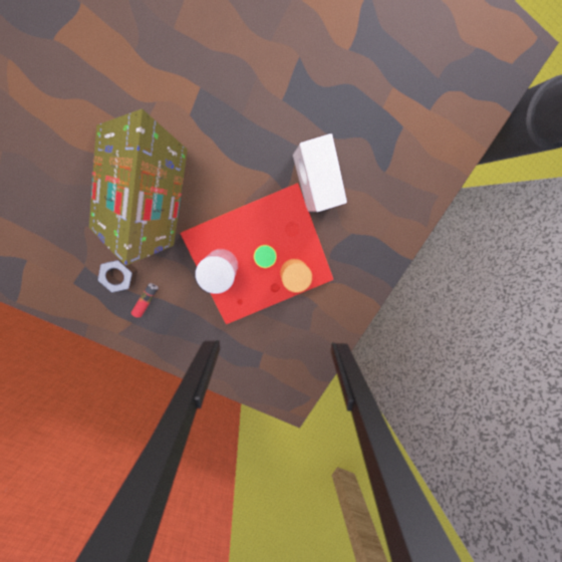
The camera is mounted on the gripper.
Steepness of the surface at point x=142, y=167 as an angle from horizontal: 90°
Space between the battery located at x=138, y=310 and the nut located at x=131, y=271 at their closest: 1.7cm
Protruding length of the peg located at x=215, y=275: 6.4cm
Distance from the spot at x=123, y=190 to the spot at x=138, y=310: 19.4cm
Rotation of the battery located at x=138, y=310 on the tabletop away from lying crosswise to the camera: 56°
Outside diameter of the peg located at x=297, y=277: 3.9cm
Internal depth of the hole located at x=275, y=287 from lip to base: 0.8cm
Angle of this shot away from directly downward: 15°
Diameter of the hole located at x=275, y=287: 1.4cm
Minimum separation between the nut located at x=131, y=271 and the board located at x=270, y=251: 8.0cm
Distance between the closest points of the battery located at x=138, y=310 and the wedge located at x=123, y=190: 5.9cm
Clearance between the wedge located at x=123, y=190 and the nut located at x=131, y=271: 3.2cm
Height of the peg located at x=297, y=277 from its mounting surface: 3.1cm
